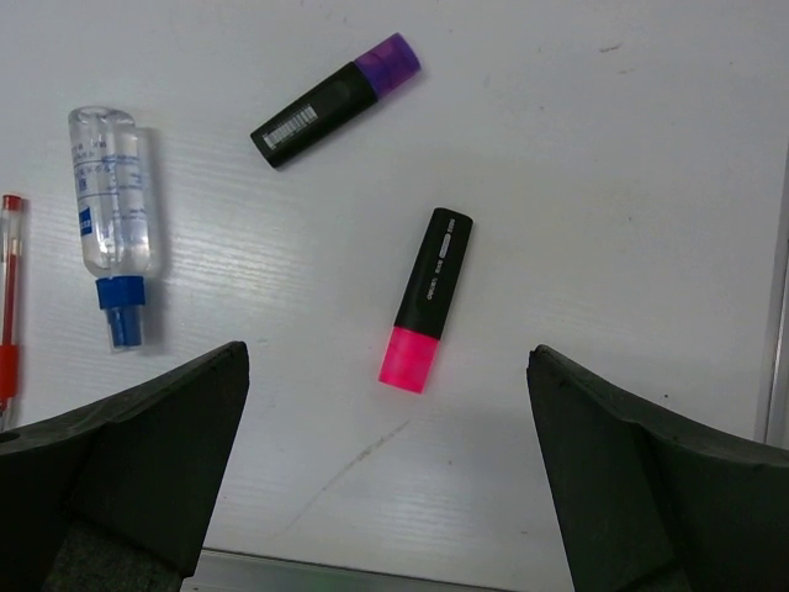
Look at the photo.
The segment joining the pink-black marker at (425, 301) and the blue-capped tube at (112, 185) has a length of 0.18 m.
Along the camera's viewing axis, the purple marker at (333, 100) is 0.27 m out.
From one end to the other, the blue-capped tube is roughly 0.13 m.
